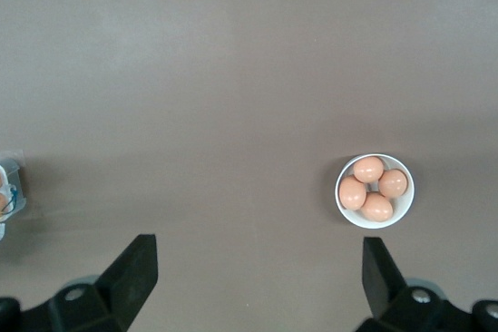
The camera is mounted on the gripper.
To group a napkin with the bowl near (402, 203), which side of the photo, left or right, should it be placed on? right
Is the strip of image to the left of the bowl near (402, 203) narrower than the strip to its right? no
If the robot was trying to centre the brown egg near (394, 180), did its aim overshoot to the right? no
